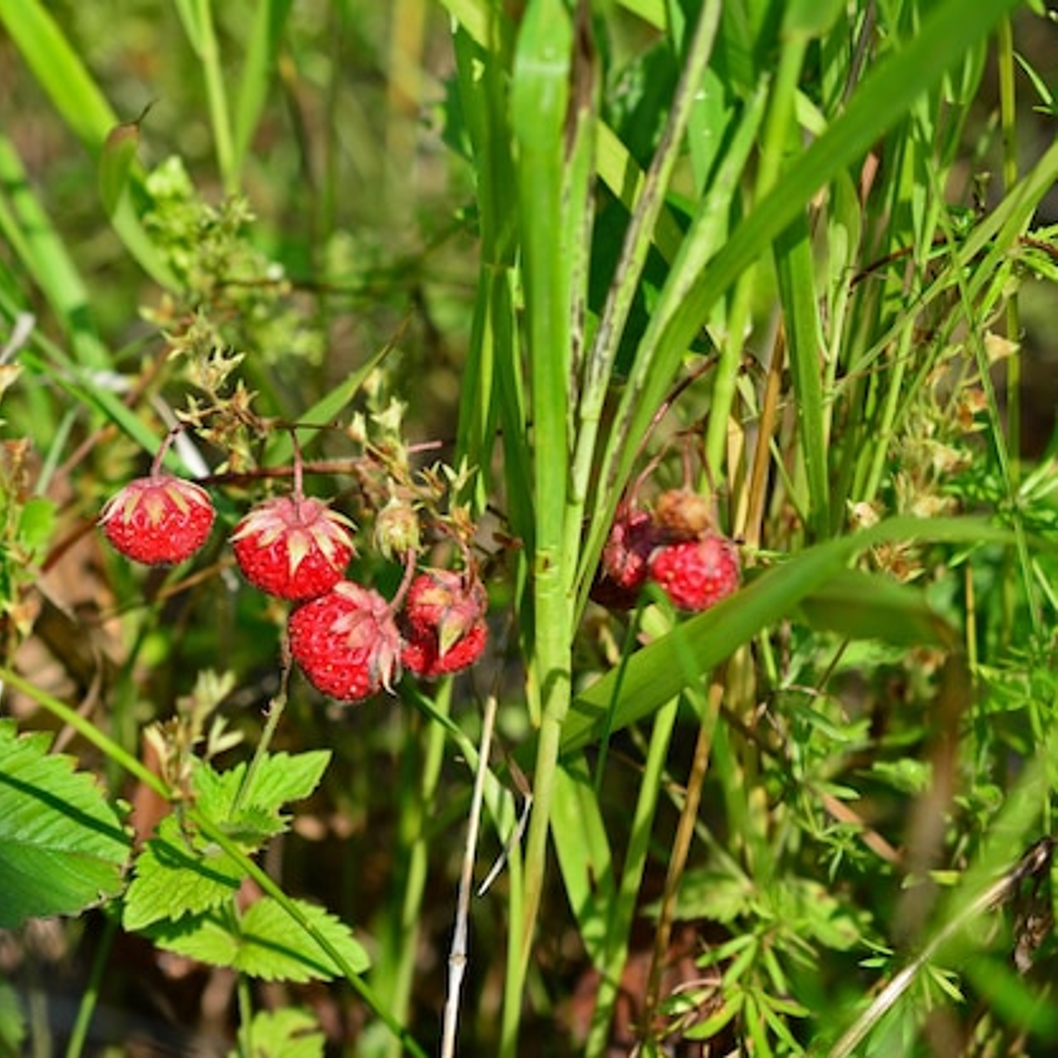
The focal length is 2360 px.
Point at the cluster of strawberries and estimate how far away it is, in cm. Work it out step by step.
Position in the image: (313, 579)
Opposite edges: (120, 493), (475, 660)
Apparent size = √((475 − 120)² + (660 − 493)²) = 392 px
Real size ≈ 4.3 cm
Depth = focal length × real size / apparent size = 2360 × 4.3 / 392 = 25.9 cm
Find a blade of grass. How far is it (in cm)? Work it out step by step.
Position in the image: (742, 625)
Opposite edges: (518, 752), (975, 518)
Apparent size = √((975 − 518)² + (752 − 518)²) = 513 px
Real size ≈ 5.0 cm
Depth = focal length × real size / apparent size = 2360 × 5.0 / 513 = 23.0 cm
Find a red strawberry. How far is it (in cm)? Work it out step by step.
Position in the image: (293, 546)
Opposite edges: (232, 544), (351, 549)
Apparent size = √((351 − 232)² + (549 − 544)²) = 119 px
Real size ≈ 1.3 cm
Depth = focal length × real size / apparent size = 2360 × 1.3 / 119 = 25.8 cm
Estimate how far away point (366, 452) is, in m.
0.266
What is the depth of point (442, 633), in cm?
25.2
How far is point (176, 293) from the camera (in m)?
0.343
